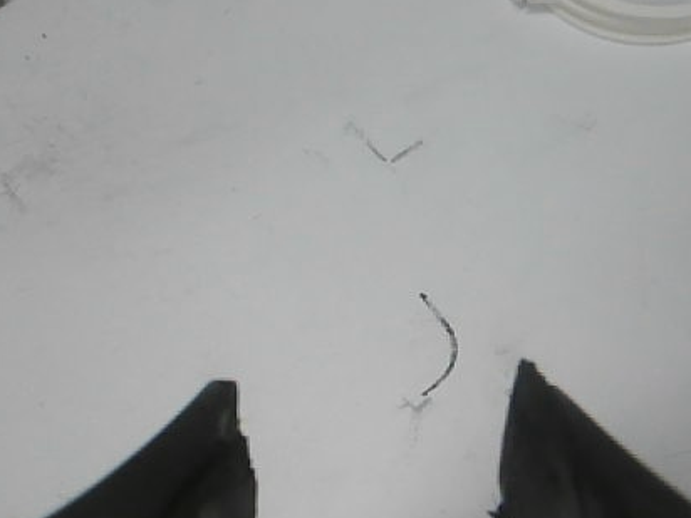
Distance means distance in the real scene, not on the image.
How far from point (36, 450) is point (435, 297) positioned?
0.549 ft

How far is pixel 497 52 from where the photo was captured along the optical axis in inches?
14.61

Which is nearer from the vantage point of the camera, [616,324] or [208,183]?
[616,324]

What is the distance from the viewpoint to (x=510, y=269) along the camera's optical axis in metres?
0.336

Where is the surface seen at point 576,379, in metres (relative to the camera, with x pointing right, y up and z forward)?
(0.090, -0.047, 0.318)

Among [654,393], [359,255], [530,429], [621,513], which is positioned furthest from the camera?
[359,255]

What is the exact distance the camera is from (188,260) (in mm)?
350

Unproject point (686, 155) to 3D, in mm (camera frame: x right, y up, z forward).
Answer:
(146, 44, 346)

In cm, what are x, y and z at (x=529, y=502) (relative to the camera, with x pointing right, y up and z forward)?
(2.4, -3.2, 10.9)

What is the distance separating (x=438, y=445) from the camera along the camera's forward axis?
0.315 meters

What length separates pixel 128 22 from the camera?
0.393m

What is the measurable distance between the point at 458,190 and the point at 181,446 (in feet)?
0.872

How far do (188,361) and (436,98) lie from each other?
157 millimetres

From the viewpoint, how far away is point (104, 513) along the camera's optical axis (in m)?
0.082

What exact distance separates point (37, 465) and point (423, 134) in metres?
0.206

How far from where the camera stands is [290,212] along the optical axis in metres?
0.353

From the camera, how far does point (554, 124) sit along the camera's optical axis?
1.169 ft

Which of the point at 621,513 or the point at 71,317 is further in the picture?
the point at 71,317

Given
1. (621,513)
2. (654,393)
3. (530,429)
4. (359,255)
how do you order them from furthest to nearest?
(359,255) → (654,393) → (530,429) → (621,513)

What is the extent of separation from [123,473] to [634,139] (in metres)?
0.308

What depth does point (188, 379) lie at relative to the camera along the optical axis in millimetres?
333

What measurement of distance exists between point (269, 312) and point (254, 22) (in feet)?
0.465
